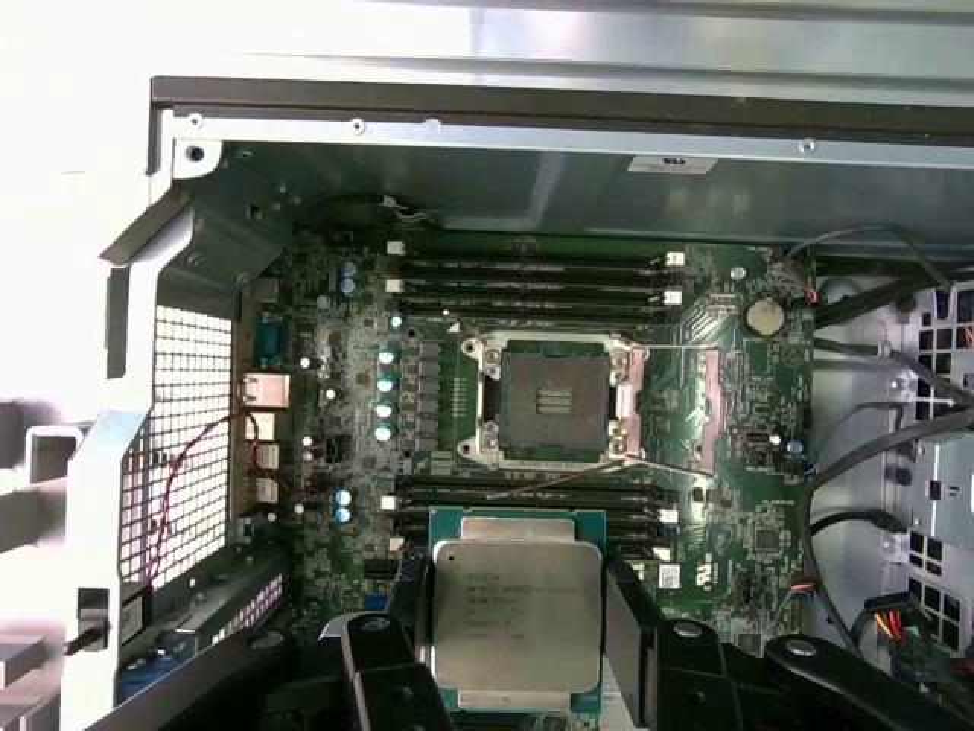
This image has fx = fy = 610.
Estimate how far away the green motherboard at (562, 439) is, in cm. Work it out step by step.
Physical size ≈ 28.6 cm
Opposite edges: (290, 429), (804, 449)
Apparent size = √((804 - 290)² + (449 - 429)²) = 514 px
Distance = focal length × physical size / apparent size = 610 × 28.6 / 514 = 33.9 cm
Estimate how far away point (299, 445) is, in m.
0.34
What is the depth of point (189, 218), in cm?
20.0
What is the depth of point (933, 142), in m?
0.18
